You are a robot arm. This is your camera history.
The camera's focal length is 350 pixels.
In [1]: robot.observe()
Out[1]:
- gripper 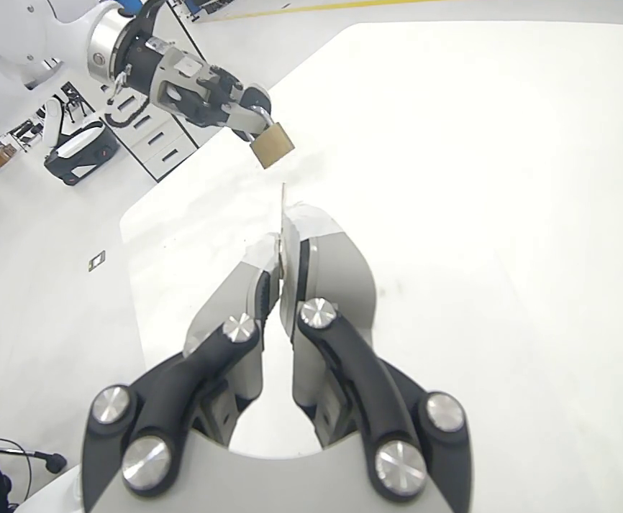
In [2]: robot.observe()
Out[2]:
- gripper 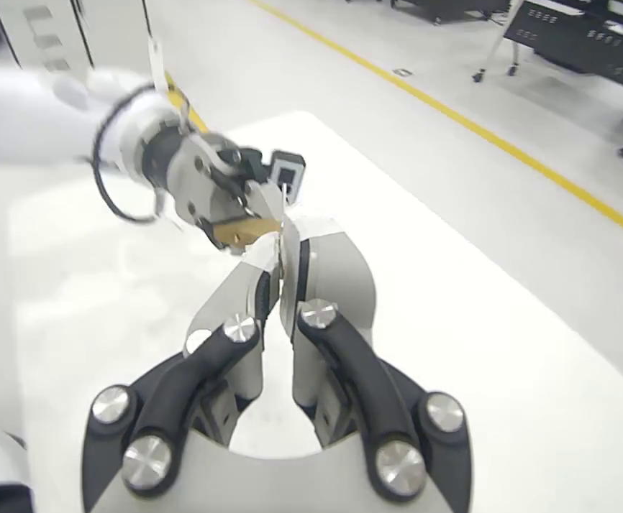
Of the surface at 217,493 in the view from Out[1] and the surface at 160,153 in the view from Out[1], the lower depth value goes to the surface at 217,493 in the view from Out[1].
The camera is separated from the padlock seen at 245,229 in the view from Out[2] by 25 centimeters.
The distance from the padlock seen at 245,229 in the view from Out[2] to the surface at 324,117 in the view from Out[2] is 208 centimeters.
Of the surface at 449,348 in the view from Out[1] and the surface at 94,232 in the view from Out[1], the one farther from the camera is the surface at 94,232 in the view from Out[1].
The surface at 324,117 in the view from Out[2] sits 214 centimeters from the camera.
